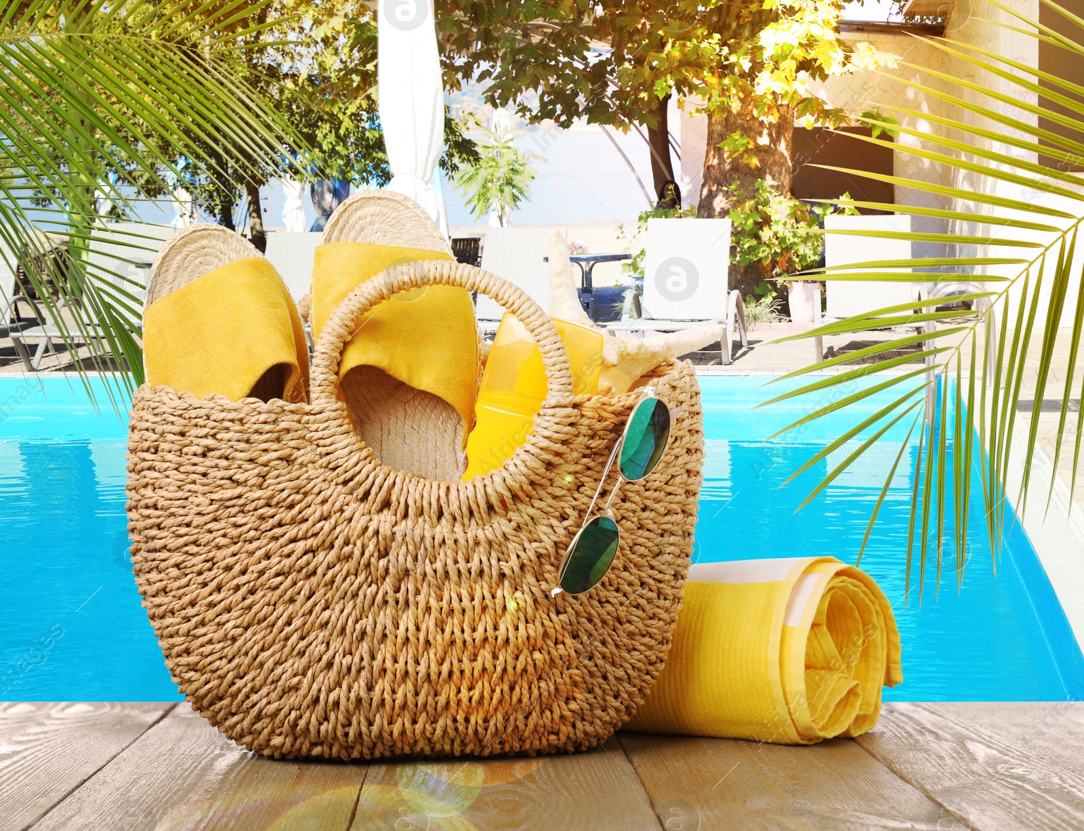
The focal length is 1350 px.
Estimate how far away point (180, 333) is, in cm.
90.7
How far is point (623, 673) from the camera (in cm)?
91.5
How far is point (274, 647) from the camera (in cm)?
86.5
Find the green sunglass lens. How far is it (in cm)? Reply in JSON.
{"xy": [645, 439], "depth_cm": 84.5}
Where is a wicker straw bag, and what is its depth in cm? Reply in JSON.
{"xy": [406, 565], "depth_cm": 84.7}
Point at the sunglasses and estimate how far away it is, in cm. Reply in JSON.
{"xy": [603, 525], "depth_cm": 84.2}
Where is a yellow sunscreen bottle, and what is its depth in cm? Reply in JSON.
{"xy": [524, 388], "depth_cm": 92.1}
